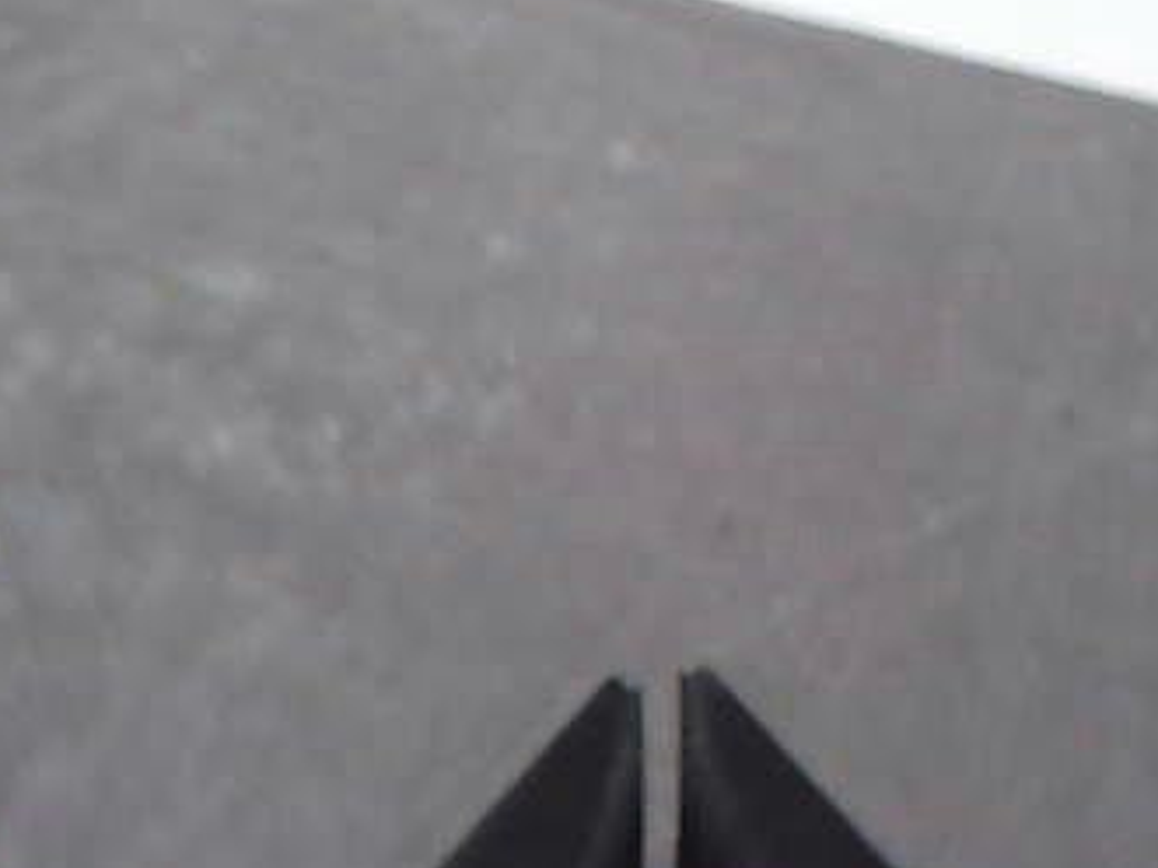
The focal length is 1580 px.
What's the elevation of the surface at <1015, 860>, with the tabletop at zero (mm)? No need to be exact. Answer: 0mm
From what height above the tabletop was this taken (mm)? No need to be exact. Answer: 254mm
